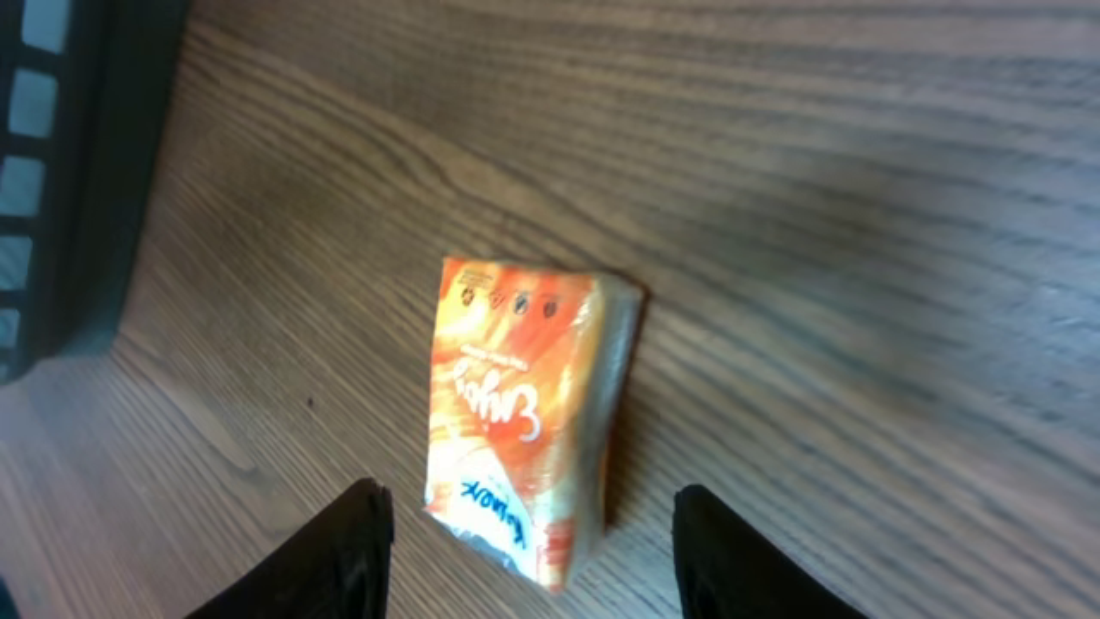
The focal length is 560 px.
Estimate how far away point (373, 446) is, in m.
0.204
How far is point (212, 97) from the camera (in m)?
0.257
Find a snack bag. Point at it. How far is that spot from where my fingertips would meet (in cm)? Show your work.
Where the fingertips would meet: pixel (544, 511), depth ≈ 9.5 cm
Snack bag: pixel (533, 325), depth ≈ 13.1 cm
Forward = object depth - fingertip depth = 13.1 - 9.5 = 3.6 cm
Right of the fingertips ≈ -0.3 cm
Down from the fingertips ≈ -3.0 cm
Distance = sqrt(forward^2 + right^2 + down^2) = sqrt(3.6^2 + (-0.3)^2 + (-3.0)^2) = 4.7 cm
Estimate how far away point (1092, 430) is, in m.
0.104
